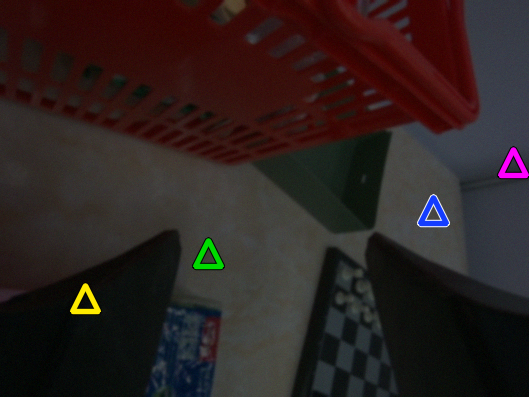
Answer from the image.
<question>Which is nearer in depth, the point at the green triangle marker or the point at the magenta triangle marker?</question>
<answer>point at the green triangle marker</answer>
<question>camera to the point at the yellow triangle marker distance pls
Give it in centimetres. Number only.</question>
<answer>8</answer>
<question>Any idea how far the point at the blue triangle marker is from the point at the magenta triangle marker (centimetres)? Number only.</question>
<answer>27</answer>
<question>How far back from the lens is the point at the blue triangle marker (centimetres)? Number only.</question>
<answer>71</answer>
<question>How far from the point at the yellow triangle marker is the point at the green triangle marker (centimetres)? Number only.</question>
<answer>26</answer>
